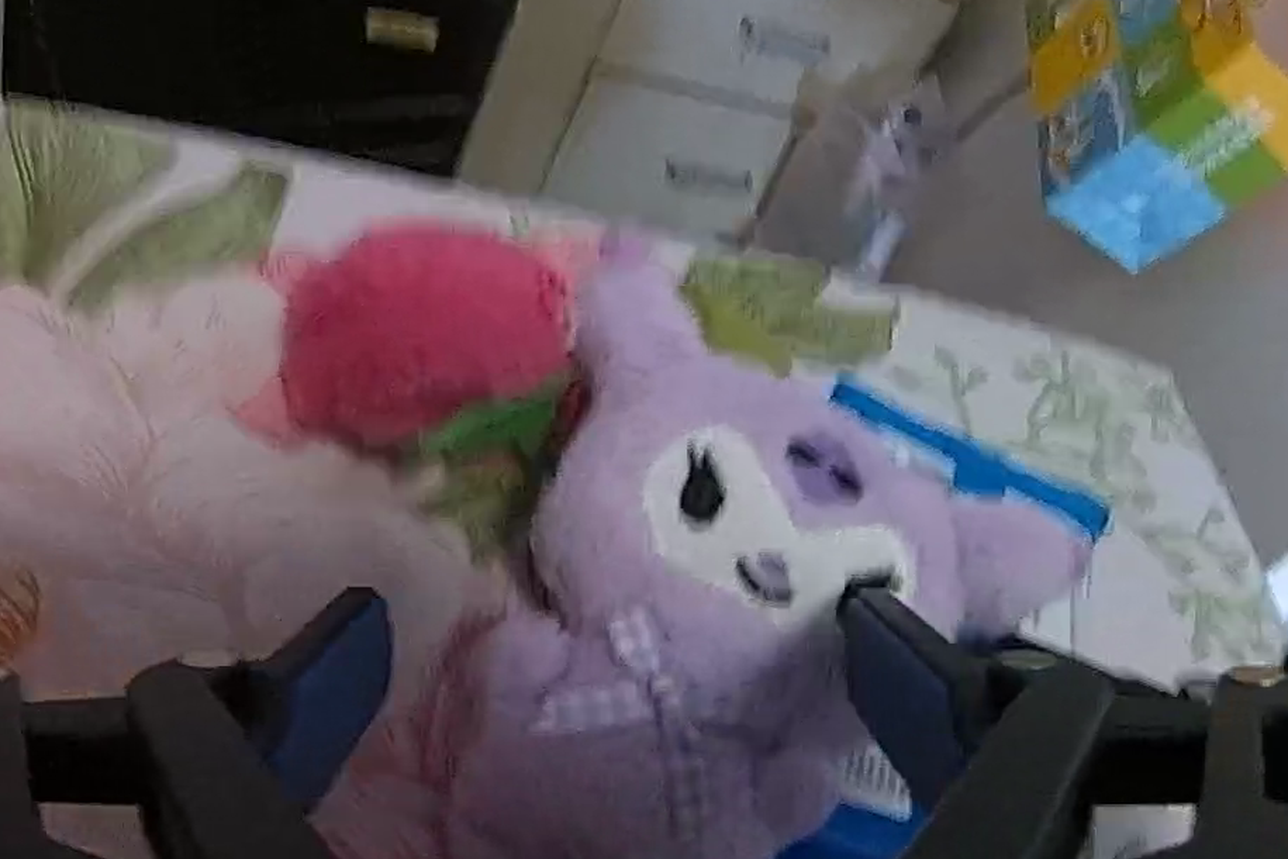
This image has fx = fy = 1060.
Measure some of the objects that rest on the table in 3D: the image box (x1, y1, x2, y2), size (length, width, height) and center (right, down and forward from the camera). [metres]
pink fluffy ball: [280, 225, 570, 449]; [0.046, 0.028, 0.049]; [-0.041, -0.007, 0.184] m

